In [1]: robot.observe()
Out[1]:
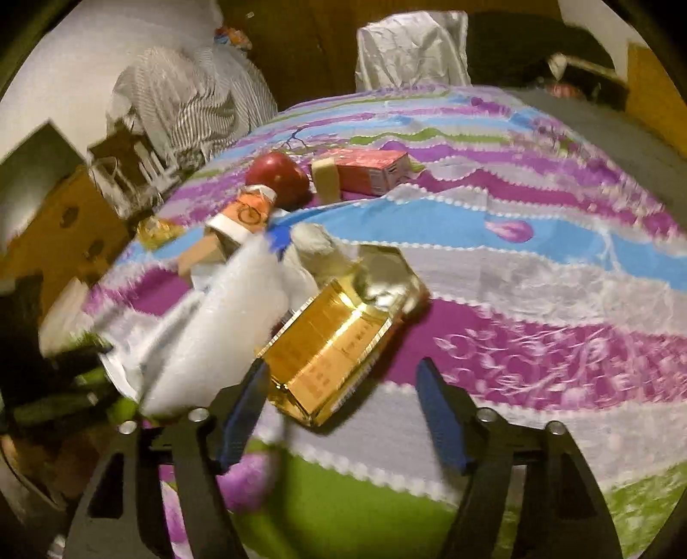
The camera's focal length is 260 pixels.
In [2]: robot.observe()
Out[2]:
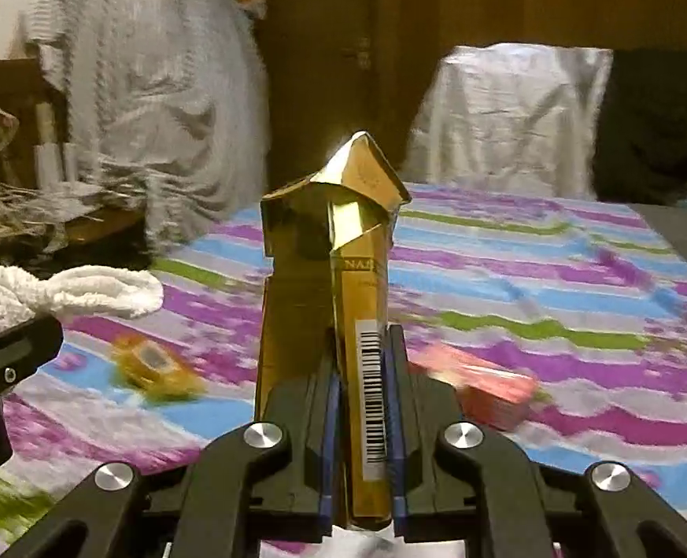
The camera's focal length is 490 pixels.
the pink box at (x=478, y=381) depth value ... 44.8 centimetres
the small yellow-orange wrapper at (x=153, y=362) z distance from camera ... 44.8 centimetres
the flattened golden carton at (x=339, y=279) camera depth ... 11.3 centimetres
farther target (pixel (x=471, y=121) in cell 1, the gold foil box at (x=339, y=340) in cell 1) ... pixel (x=471, y=121) in cell 1
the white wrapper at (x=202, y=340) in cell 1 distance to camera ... 11.8 centimetres
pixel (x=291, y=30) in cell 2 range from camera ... 251.2 centimetres
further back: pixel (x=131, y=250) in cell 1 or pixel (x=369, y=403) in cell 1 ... pixel (x=131, y=250) in cell 1
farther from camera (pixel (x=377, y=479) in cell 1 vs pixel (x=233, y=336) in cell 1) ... pixel (x=233, y=336) in cell 1
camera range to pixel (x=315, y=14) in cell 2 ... 245.3 centimetres
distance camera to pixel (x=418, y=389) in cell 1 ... 11.0 centimetres
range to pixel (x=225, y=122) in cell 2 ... 187.4 centimetres
